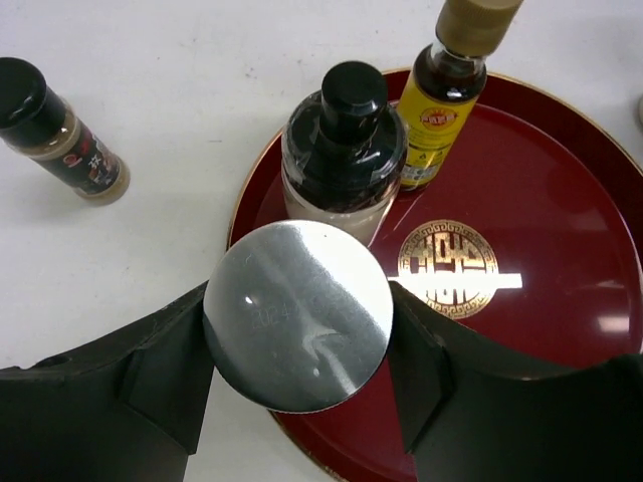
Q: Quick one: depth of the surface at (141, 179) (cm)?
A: Around 29.4 centimeters.
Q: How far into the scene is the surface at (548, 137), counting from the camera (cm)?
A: Its depth is about 30.4 centimeters.
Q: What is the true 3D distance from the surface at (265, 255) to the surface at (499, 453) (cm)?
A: It comes to 7.7 centimeters.
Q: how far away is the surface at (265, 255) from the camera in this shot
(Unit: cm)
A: Looks like 11.7 centimeters.
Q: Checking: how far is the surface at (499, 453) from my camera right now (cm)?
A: The camera is 6.1 centimeters from the surface at (499, 453).
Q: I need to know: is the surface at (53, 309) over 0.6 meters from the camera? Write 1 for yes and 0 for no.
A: 0
